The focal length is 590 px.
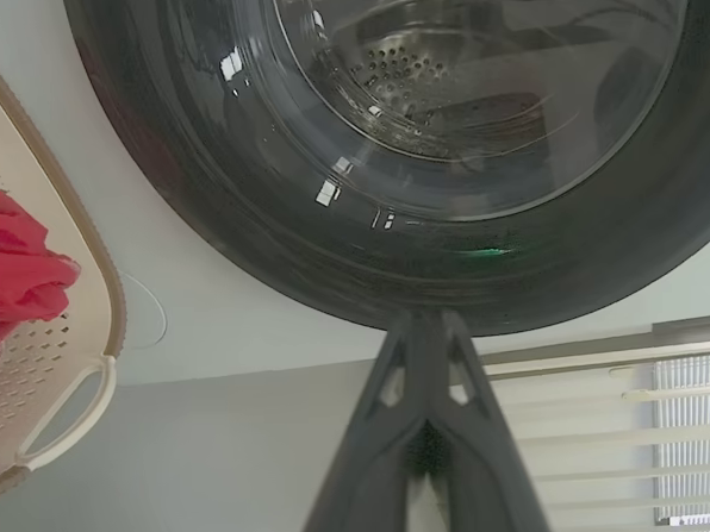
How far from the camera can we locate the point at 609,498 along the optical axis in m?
1.673

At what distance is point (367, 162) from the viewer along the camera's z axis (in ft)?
1.539

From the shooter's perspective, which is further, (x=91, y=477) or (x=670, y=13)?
(x=91, y=477)

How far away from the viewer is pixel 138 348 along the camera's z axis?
2.022 ft

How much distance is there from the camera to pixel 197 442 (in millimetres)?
837

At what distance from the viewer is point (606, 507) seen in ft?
5.504

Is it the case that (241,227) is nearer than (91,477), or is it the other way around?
(241,227)

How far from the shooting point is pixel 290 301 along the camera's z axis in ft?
1.802

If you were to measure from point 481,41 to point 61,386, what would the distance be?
0.402 meters

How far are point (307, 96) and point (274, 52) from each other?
0.132ft

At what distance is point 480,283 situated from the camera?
1.486 feet

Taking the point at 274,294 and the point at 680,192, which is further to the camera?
the point at 274,294

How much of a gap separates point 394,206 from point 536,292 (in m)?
0.129

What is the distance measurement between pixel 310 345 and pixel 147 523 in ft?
1.073

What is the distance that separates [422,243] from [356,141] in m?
0.098

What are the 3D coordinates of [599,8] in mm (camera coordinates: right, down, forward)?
(167, -177, 376)

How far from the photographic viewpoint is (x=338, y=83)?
17.79 inches

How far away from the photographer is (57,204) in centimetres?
48.2

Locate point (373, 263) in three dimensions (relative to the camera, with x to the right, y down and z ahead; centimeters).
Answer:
(1.4, -0.2, 46.3)

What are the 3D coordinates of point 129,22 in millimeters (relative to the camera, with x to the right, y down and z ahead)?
(-144, -157, 382)

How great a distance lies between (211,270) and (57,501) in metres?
0.280
